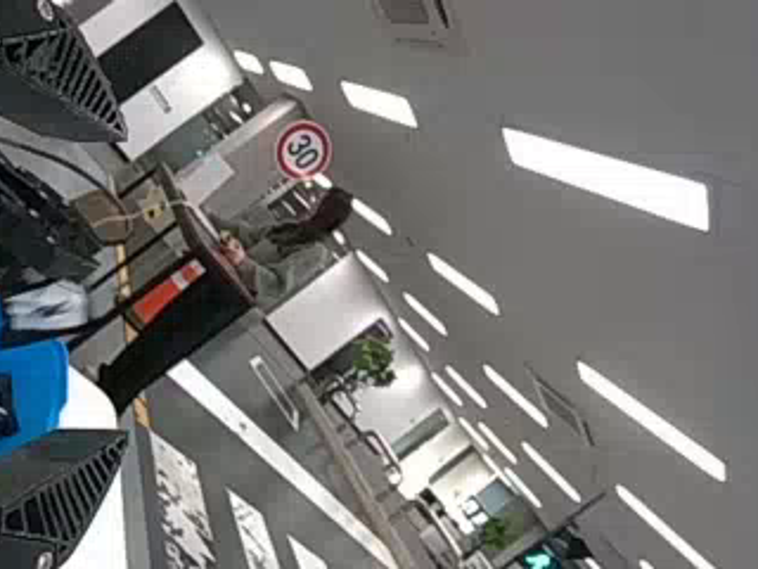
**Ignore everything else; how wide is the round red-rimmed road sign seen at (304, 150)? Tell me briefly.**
0.43 m or so.

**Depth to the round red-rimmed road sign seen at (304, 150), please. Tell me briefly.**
Its depth is about 4.07 m.

